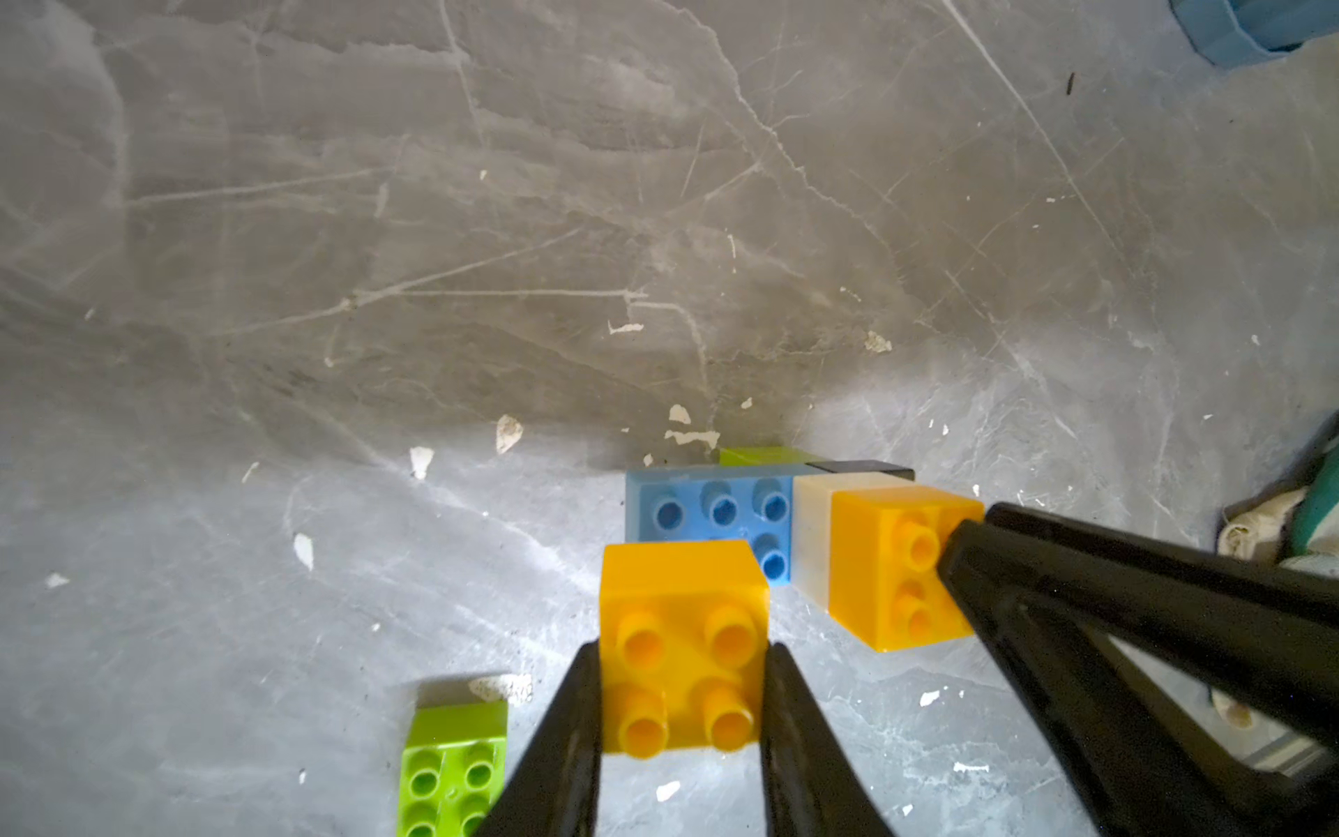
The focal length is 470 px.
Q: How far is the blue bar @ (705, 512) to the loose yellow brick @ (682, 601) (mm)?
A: The distance separating the blue bar @ (705, 512) and the loose yellow brick @ (682, 601) is roughly 51 mm.
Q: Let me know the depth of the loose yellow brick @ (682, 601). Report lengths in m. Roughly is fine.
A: The range from the camera to the loose yellow brick @ (682, 601) is 0.08 m.
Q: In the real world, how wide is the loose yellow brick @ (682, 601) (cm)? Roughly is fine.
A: To grasp the loose yellow brick @ (682, 601), the gripper must open about 3 cm.
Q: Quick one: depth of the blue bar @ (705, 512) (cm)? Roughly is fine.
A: Measured from the camera, the blue bar @ (705, 512) is 13 cm away.
